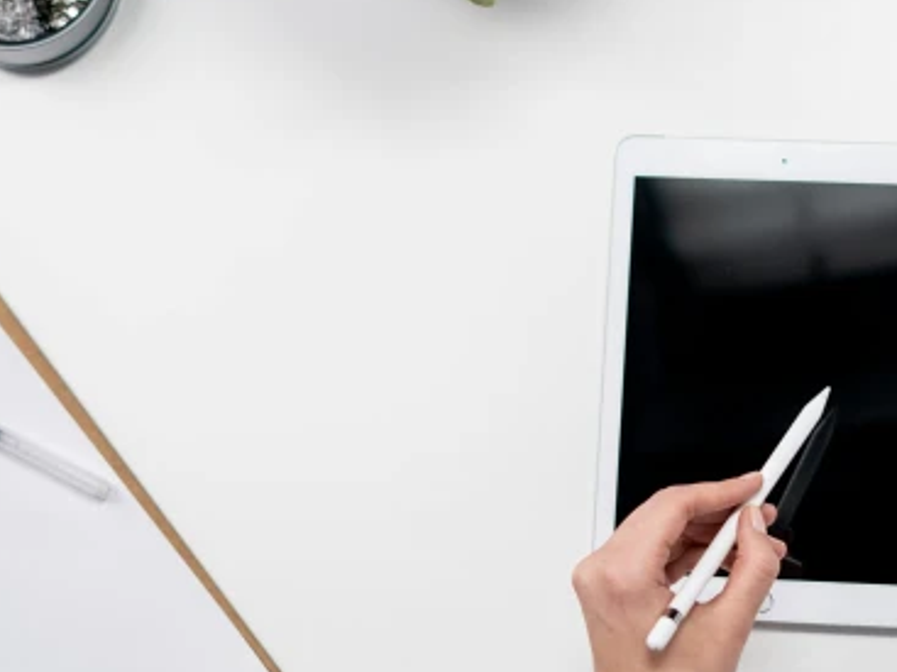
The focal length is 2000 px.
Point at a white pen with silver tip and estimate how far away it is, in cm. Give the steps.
Pixel: (734, 524)
Endpoints: (651, 648), (827, 389)
Size in the image = sqrt((827 - 651)**2 + (648 - 389)**2) = 313 px
Real size ~ 14.4 cm
Distance = focal length * real size / size in the image = 2000 * 14.4 / 313 = 92.0 cm
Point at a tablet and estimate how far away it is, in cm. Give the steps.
Pixel: (773, 343)
Endpoints: (729, 142), (866, 626)
Size in the image = sqrt((866 - 729)**2 + (626 - 142)**2) = 503 px
Real size ~ 25.6 cm
Distance = focal length * real size / size in the image = 2000 * 25.6 / 503 = 101.8 cm
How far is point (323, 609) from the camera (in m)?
1.022
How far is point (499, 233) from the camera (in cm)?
103.6
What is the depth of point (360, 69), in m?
1.047
